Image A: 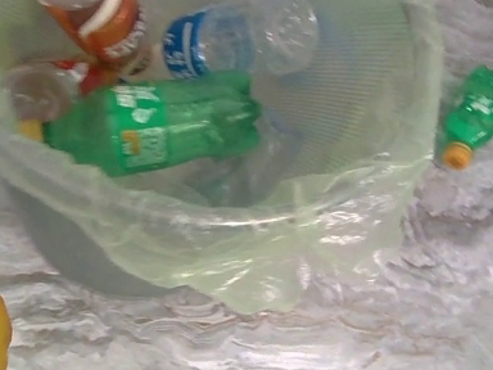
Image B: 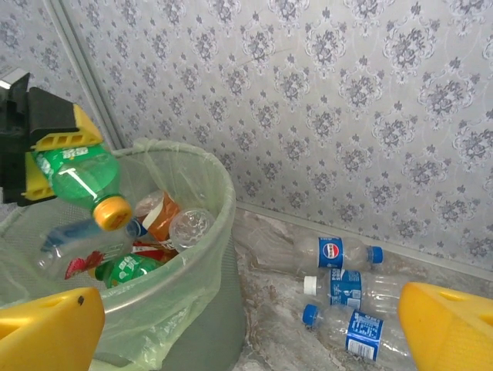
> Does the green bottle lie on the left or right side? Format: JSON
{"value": "left"}
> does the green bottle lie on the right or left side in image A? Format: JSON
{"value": "left"}
